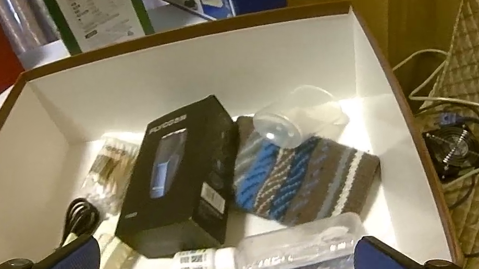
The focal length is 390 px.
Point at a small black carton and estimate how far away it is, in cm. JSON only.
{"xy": [177, 197], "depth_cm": 28.7}
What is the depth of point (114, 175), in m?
0.374
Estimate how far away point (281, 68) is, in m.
0.369
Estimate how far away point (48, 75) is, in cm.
37.8
